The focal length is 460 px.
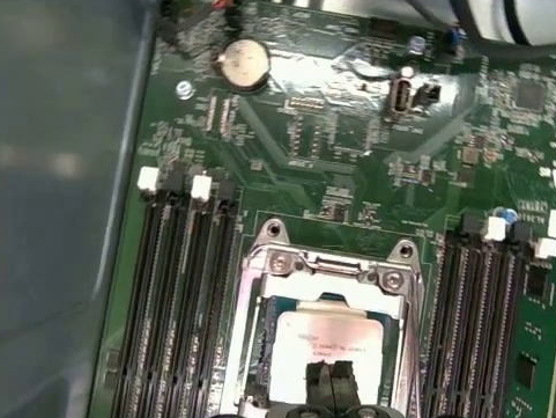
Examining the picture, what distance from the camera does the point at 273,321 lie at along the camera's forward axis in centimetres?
18.8

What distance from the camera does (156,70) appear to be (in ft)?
0.639

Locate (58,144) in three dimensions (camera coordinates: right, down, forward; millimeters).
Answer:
(-65, -19, 138)

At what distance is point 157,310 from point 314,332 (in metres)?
0.064

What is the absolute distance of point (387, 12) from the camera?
0.677 ft

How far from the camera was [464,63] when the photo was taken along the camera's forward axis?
19.2 centimetres

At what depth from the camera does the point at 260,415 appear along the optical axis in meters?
0.184

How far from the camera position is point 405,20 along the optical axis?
195 mm

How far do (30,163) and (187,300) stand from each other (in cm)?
8.7

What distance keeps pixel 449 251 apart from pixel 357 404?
0.090 m

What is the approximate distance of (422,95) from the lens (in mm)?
185

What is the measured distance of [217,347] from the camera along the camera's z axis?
0.624 feet

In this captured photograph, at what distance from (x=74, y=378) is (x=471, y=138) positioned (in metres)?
0.187

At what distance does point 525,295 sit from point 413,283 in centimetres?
4.5

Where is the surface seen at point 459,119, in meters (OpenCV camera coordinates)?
(0.078, -0.038, 0.191)

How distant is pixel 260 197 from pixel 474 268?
93 millimetres

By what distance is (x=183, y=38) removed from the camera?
0.639 feet

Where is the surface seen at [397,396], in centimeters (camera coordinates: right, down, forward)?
(4.9, 7.7, 18.8)
